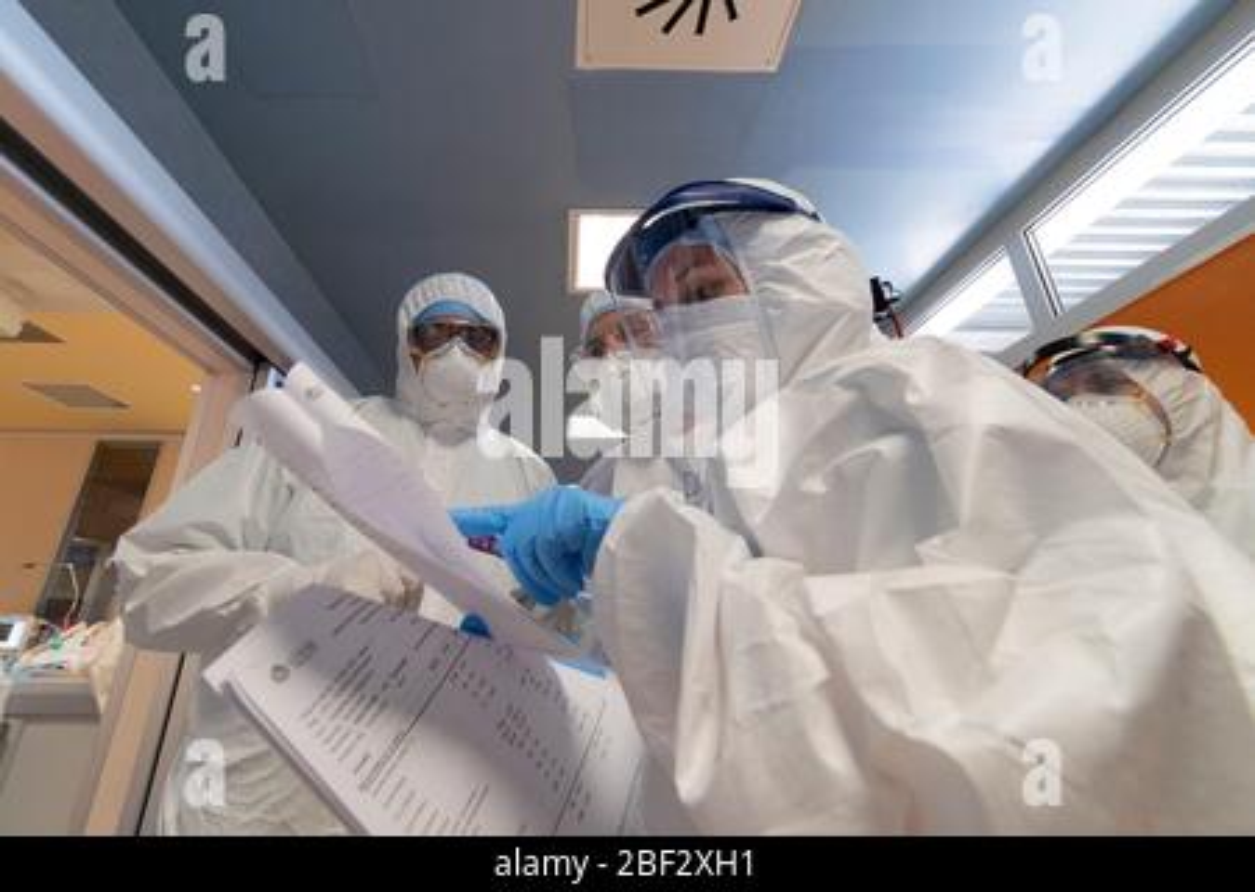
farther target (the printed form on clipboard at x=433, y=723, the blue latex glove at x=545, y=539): the blue latex glove
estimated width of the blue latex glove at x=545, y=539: 96 millimetres
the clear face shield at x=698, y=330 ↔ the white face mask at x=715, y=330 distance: 17 millimetres
